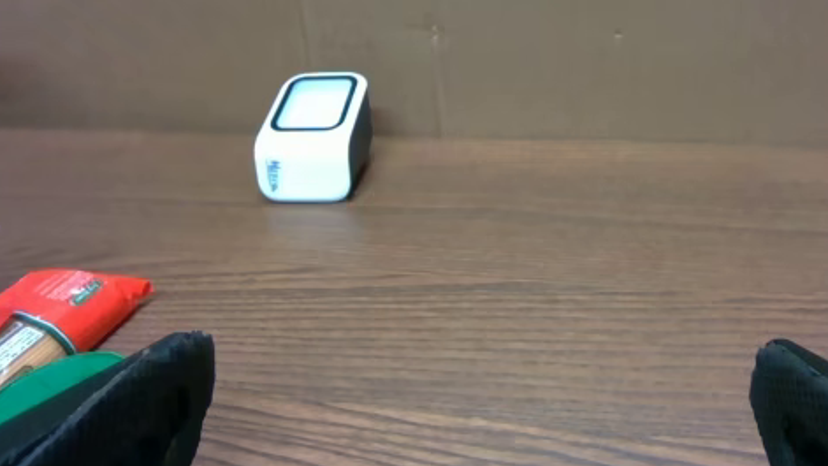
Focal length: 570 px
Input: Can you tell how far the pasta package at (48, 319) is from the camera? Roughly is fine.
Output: Roughly 35 centimetres.
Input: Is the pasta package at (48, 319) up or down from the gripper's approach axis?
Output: Down.
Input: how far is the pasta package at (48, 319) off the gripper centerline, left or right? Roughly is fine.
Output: Left 27 centimetres.
